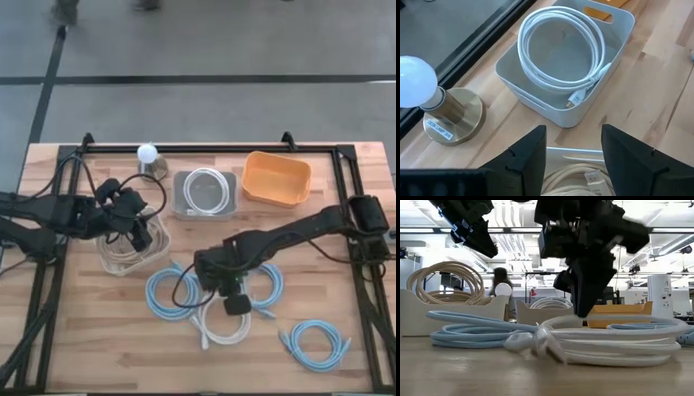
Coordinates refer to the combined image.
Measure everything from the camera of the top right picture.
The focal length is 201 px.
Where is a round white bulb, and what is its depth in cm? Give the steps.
Position in the image: (406, 82)
Opposite edges: (405, 56), (405, 107)
Apparent size = 107 − 56 = 51 px
True size ≈ 5.7 cm
Depth = focal length × true size / apparent size = 201 × 5.7 / 51 = 22.5 cm
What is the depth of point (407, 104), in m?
0.217
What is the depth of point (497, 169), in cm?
6.1
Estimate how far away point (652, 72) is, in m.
0.344
